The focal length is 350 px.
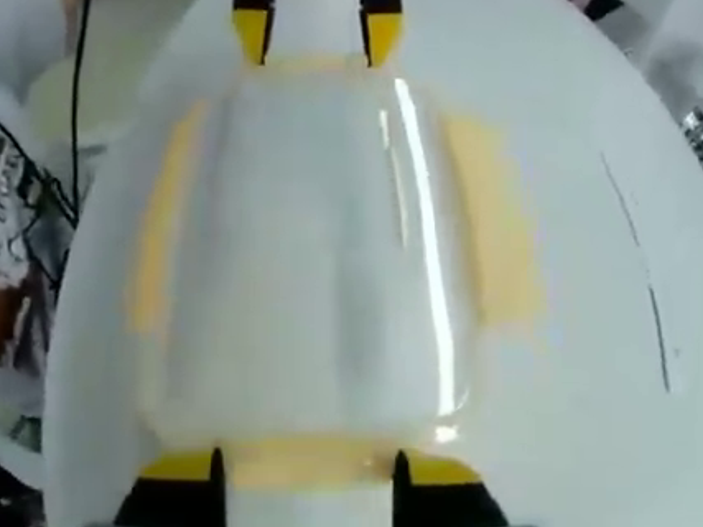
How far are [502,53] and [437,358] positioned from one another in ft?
1.531

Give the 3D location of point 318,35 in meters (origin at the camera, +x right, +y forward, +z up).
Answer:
(-0.030, 0.358, 0.282)

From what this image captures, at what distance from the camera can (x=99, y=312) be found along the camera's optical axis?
7.46 inches

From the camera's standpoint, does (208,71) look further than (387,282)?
Yes

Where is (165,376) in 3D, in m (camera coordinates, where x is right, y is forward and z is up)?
(-0.114, 0.183, -0.068)

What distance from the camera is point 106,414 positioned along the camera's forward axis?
163mm

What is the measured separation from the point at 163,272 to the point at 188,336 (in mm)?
50

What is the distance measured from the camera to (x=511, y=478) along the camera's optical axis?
18.4cm

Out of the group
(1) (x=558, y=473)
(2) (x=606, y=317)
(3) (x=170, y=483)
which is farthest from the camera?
(2) (x=606, y=317)

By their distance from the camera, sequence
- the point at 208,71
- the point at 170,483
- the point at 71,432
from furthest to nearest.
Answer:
the point at 208,71
the point at 71,432
the point at 170,483

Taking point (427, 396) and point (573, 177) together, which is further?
point (573, 177)

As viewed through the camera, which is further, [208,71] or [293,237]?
[208,71]

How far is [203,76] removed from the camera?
30.2cm

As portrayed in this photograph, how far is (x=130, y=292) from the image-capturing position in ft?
0.651

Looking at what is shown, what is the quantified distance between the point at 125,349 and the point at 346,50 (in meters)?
0.373

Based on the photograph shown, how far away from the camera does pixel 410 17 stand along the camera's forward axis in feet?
1.376

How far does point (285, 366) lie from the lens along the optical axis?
198 millimetres

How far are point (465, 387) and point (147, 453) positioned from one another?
0.207m

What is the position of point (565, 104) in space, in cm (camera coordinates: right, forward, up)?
(31.1, 38.9, 23.4)

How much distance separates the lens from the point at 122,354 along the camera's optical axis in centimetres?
18.1

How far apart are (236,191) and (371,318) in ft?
0.441

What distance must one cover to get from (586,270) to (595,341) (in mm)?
65

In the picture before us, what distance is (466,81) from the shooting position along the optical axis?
0.354 m
